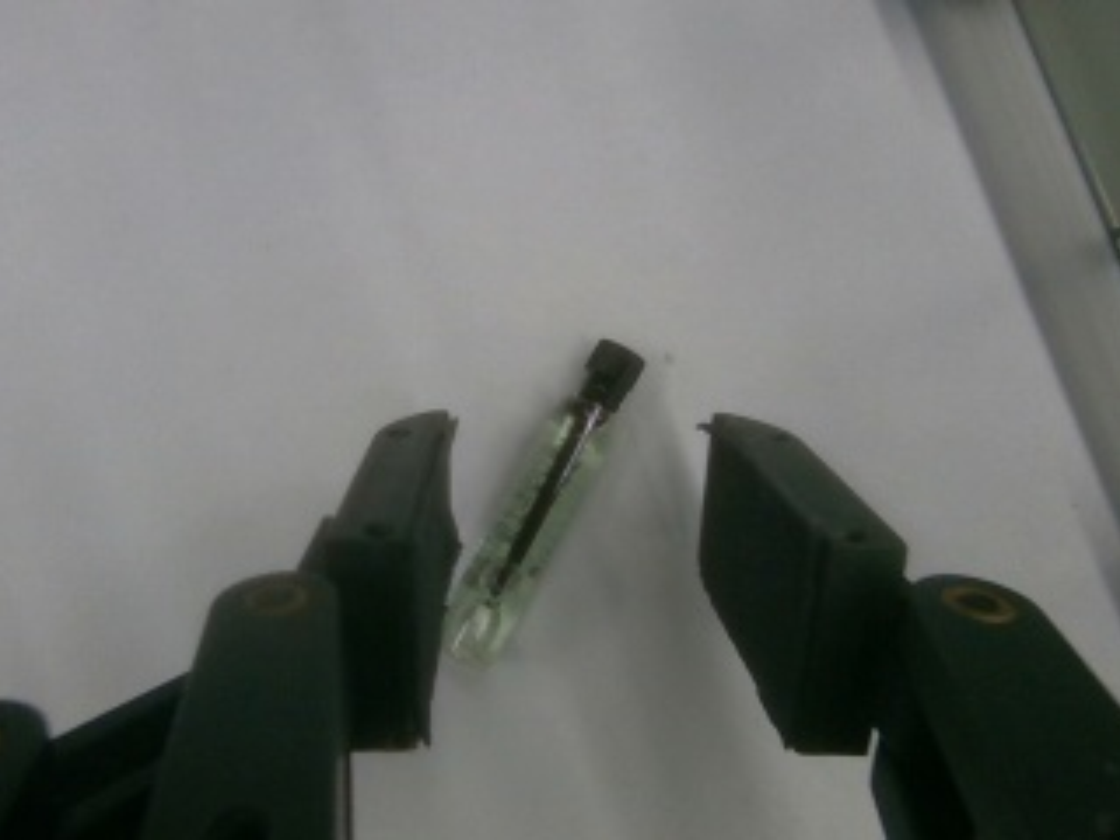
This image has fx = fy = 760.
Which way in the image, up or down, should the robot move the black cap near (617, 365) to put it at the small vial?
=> down
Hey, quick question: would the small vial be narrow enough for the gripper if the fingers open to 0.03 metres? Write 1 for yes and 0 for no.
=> 1
